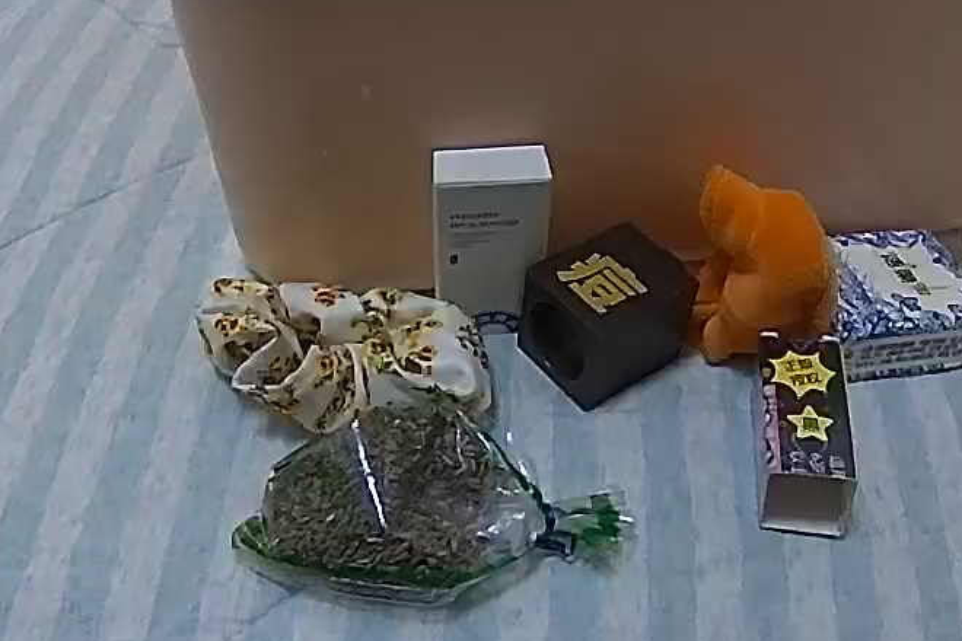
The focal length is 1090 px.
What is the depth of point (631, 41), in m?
0.271
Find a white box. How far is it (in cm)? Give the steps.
Position in the image: (490, 223)
Edge pixels: (433, 234), (547, 234)
Size in pixels = 547 - 433 = 114 px
Real size ≈ 3.2 cm
Depth = focal length * real size / size in pixels = 1090 * 3.2 / 114 = 30.6 cm
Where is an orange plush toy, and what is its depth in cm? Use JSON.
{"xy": [767, 261], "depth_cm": 27.9}
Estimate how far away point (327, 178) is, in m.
0.301
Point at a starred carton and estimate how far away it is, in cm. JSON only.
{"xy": [803, 434], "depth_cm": 26.4}
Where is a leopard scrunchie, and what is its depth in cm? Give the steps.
Position in the image: (341, 354)
Edge pixels: (203, 346), (490, 373)
Size in pixels = sqrt((490 - 203)^2 + (373 - 346)^2) = 288 px
Real size ≈ 7.8 cm
Depth = focal length * real size / size in pixels = 1090 * 7.8 / 288 = 29.5 cm
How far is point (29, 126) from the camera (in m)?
0.419
